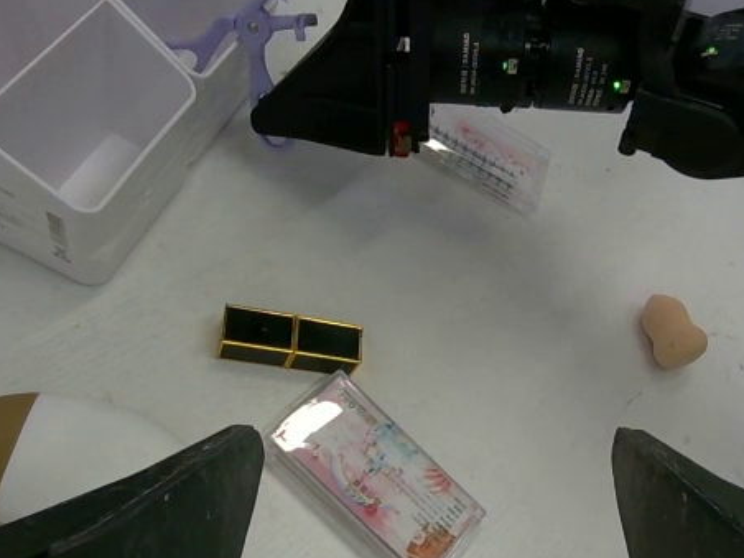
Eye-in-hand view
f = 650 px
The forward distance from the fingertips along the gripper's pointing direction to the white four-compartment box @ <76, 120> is 21.4 cm.
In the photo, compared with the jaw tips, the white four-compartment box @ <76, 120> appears higher.
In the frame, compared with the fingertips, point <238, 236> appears higher.
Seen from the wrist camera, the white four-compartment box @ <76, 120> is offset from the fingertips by 18.5 cm left.
